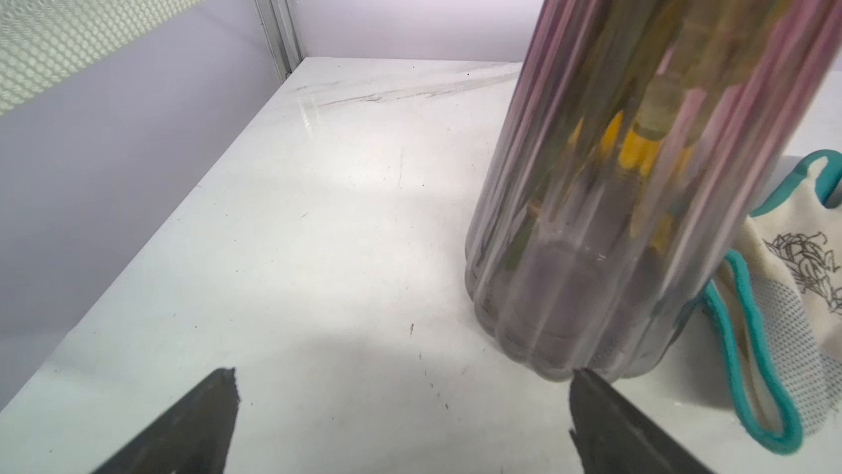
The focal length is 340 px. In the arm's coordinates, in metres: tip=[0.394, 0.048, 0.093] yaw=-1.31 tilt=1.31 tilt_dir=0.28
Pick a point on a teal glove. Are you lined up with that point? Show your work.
Teal glove: at (797, 296)
Where the gripper would land if lowered vertically: (420, 461)
Gap right in the picture ~ 0.183 m
Gap up in the picture ~ 0.053 m
Picture right, in the arm's axes = (cos(yaw), sin(yaw)) = (cos(-1.31), sin(-1.31)) = (0.258, -0.966)
Picture up, in the arm's axes = (-sin(yaw), cos(yaw)) = (0.966, 0.258)
Move = gap right * picture right + gap up * picture up = 0.183 * (0.258, -0.966) + 0.053 * (0.966, 0.258) = (0.098, -0.163) m
New position = tip + move = (0.394, 0.048) + (0.098, -0.163) = (0.492, -0.115) m
Distance to move = sqrt(0.098**2 + (-0.163)**2) = 0.190 m
Lined up (within 0.02 m)? 0.190 >= 0.02, so no
